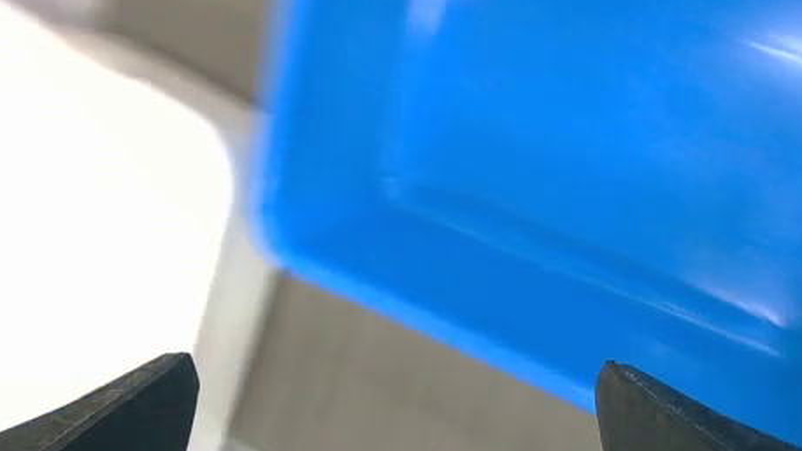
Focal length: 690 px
Question: how far from the blue tub located at column 632, row 130 are the gripper tips right now
I need it in mm.
Answer: About 366 mm

